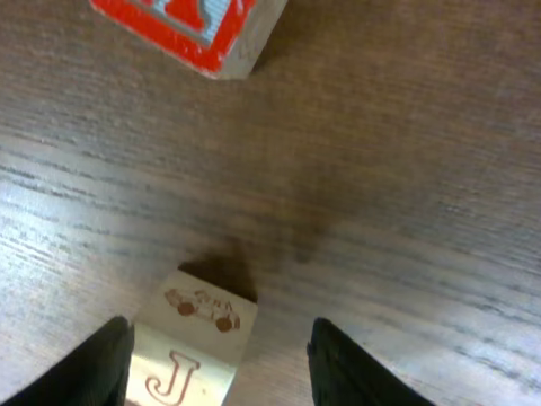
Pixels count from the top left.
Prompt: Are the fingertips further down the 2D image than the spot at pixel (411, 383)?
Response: no

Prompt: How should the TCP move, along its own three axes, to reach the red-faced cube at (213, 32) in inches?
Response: left 0.0 in, up 2.8 in and forward 0.1 in

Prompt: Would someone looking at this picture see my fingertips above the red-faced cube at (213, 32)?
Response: no

